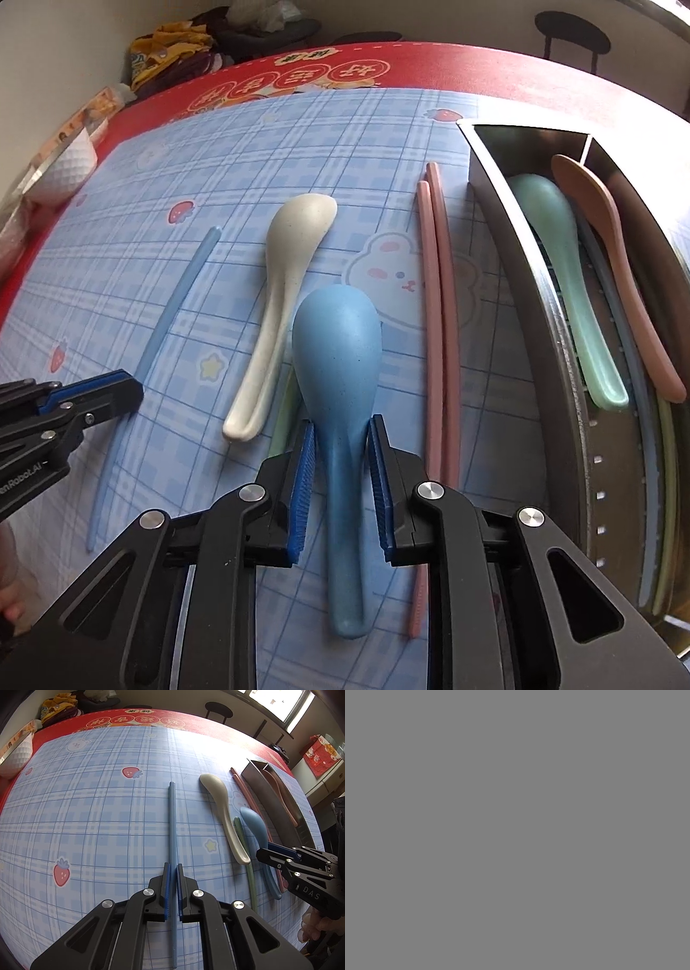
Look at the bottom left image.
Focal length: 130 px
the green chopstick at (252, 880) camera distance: 14 cm.
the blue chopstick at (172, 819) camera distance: 15 cm.
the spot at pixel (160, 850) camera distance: 14 cm.
